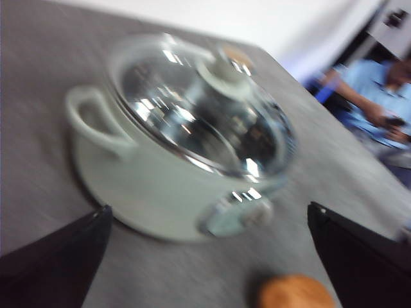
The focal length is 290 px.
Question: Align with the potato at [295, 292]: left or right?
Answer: right

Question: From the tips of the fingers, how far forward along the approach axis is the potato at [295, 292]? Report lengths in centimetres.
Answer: 13.1 cm

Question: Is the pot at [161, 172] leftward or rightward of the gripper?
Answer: left

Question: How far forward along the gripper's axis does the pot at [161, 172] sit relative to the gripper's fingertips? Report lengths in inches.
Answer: 4.5 in

